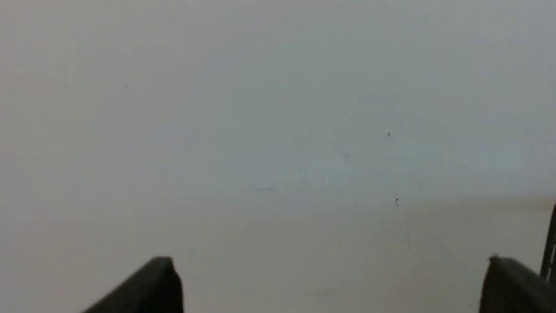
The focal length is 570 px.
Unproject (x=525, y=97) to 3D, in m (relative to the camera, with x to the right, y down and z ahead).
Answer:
(0.132, -0.031, 0.295)

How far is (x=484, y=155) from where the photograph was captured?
31.7cm

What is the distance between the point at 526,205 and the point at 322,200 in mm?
125

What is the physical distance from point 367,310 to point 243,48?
210 mm

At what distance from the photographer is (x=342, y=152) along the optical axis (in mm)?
321

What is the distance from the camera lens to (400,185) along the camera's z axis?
1.088 feet

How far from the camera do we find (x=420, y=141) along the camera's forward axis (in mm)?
314

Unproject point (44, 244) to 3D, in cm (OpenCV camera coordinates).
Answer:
(-14.6, 5.5, 37.0)

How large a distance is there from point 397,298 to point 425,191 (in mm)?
93

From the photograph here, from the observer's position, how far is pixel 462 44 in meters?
0.282

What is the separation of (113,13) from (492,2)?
183 millimetres

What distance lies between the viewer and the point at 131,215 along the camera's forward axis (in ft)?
1.158

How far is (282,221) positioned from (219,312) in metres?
0.094

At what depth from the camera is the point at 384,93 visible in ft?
0.980

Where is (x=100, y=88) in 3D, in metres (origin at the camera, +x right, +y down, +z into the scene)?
(-0.092, -0.035, 0.303)

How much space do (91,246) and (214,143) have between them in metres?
0.115

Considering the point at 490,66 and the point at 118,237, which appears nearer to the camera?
the point at 490,66

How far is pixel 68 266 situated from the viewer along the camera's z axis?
1.249 feet

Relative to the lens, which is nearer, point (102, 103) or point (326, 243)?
point (102, 103)

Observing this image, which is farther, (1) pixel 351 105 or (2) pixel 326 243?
(2) pixel 326 243

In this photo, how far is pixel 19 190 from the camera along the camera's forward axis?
0.347m
